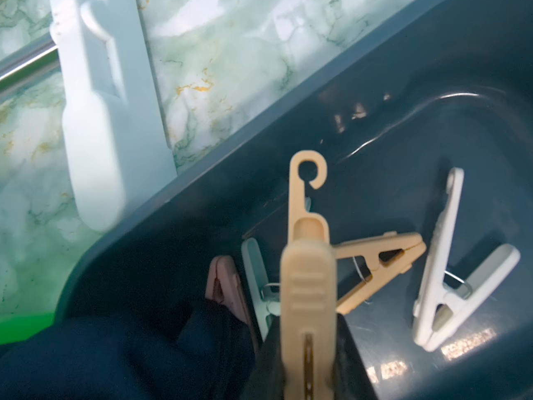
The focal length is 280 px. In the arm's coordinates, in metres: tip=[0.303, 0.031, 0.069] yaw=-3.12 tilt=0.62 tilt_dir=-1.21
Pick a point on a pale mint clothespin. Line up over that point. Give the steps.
Pale mint clothespin: at (254, 271)
Going straight down, the gripper lands at: (298, 331)
Error right in the picture ~ -0.035 m
Error up in the picture ~ 0.009 m
Picture right, in the arm's axes = (cos(yaw), sin(yaw)) = (cos(-3.12), sin(-3.12)) = (-1.000, -0.022)
Picture up, in the arm's axes = (-sin(yaw), cos(yaw)) = (0.022, -1.000)
Move = error right * picture right + error up * picture up = -0.035 * (-1.000, -0.022) + 0.009 * (0.022, -1.000) = (0.035, -0.008) m
New position = tip + move = (0.303, 0.031) + (0.035, -0.008) = (0.338, 0.023) m
Length of the move = sqrt(0.035**2 + (-0.008)**2) = 0.036 m
Lined up before moving (within 0.02 m)? 0.036 >= 0.02, so no
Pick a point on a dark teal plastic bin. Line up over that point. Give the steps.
Dark teal plastic bin: at (529, 38)
Going straight down, the gripper lands at: (298, 331)
Error right in the picture ~ 0.085 m
Error up in the picture ~ 0.100 m
Picture right, in the arm's axes = (cos(yaw), sin(yaw)) = (cos(-3.12), sin(-3.12)) = (-1.000, -0.022)
Picture up, in the arm's axes = (-sin(yaw), cos(yaw)) = (0.022, -1.000)
Move = error right * picture right + error up * picture up = 0.085 * (-1.000, -0.022) + 0.100 * (0.022, -1.000) = (-0.083, -0.102) m
New position = tip + move = (0.303, 0.031) + (-0.083, -0.102) = (0.220, -0.071) m
Length of the move = sqrt((-0.083)**2 + (-0.102)**2) = 0.132 m
Lined up before moving (within 0.02 m)? 0.132 >= 0.02, so no
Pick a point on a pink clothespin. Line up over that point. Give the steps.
Pink clothespin: at (226, 291)
Going straight down, the gripper lands at: (298, 331)
Error right in the picture ~ -0.048 m
Error up in the picture ~ -0.001 m
Picture right, in the arm's axes = (cos(yaw), sin(yaw)) = (cos(-3.12), sin(-3.12)) = (-1.000, -0.022)
Picture up, in the arm's axes = (-sin(yaw), cos(yaw)) = (0.022, -1.000)
Move = error right * picture right + error up * picture up = -0.048 * (-1.000, -0.022) + (-0.001) * (0.022, -1.000) = (0.048, 0.002) m
New position = tip + move = (0.303, 0.031) + (0.048, 0.002) = (0.351, 0.033) m
Length of the move = sqrt(0.048**2 + 0.002**2) = 0.048 m
Lined up before moving (within 0.02 m)? 0.048 >= 0.02, so no
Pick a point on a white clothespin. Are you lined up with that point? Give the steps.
White clothespin: at (447, 274)
Going straight down, the gripper lands at: (298, 331)
Error right in the picture ~ 0.060 m
Error up in the picture ~ 0.011 m
Picture right, in the arm's axes = (cos(yaw), sin(yaw)) = (cos(-3.12), sin(-3.12)) = (-1.000, -0.022)
Picture up, in the arm's axes = (-sin(yaw), cos(yaw)) = (0.022, -1.000)
Move = error right * picture right + error up * picture up = 0.060 * (-1.000, -0.022) + 0.011 * (0.022, -1.000) = (-0.060, -0.012) m
New position = tip + move = (0.303, 0.031) + (-0.060, -0.012) = (0.243, 0.019) m
Length of the move = sqrt((-0.060)**2 + (-0.012)**2) = 0.061 m
Lined up (within 0.02 m)? 0.061 >= 0.02, so no
